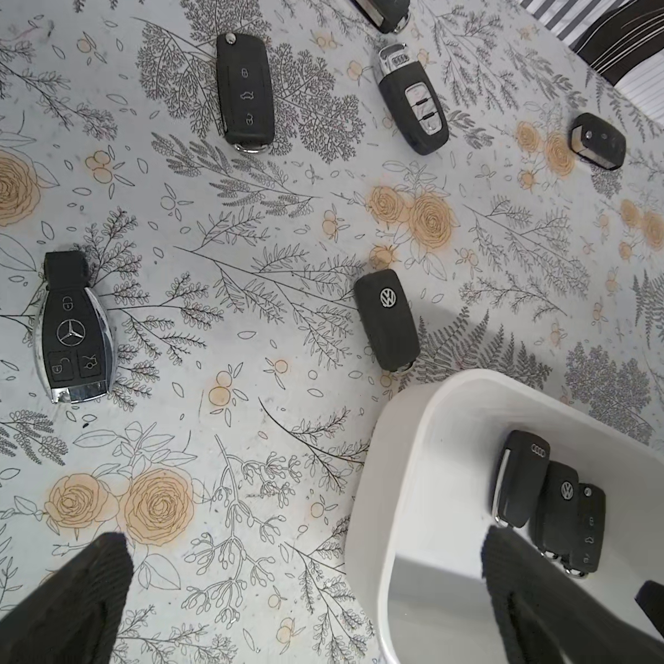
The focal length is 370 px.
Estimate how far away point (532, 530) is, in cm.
29.3
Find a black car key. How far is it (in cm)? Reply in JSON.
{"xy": [243, 72], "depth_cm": 23.2}
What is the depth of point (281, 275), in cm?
24.8
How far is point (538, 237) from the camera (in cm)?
33.6
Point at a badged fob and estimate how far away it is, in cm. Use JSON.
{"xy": [527, 450], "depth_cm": 28.0}
